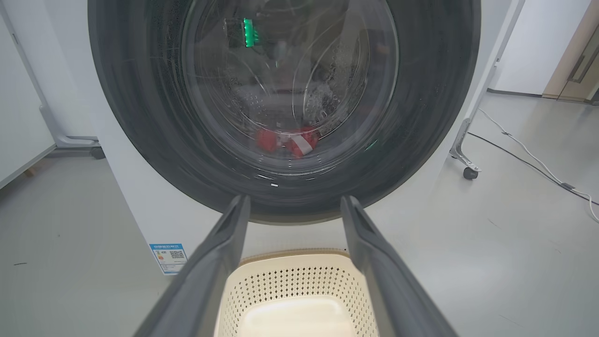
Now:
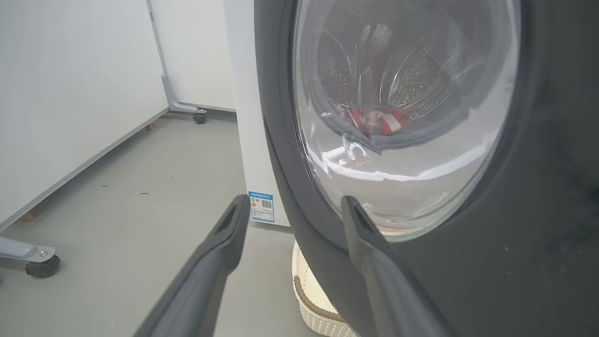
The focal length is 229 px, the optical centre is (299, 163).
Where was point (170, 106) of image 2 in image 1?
[57, 143]
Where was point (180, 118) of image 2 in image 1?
[73, 155]
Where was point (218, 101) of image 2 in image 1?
hidden
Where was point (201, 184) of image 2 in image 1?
[99, 238]
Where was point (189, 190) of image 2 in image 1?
[82, 249]
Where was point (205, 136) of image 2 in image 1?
[106, 174]
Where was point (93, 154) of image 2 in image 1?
out of view
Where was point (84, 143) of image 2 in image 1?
out of view
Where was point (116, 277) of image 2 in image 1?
out of view
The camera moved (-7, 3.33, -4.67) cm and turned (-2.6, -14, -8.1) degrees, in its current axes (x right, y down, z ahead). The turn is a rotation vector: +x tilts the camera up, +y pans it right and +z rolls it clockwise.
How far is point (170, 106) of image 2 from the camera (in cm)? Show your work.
Match in image 1: (57, 143)
Lens distortion: too large to triangulate
Depth by eye ≈ 108.4 cm
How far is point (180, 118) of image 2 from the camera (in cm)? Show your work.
Match in image 1: (73, 155)
Lens distortion: too large to triangulate
Depth by eye ≈ 112.5 cm
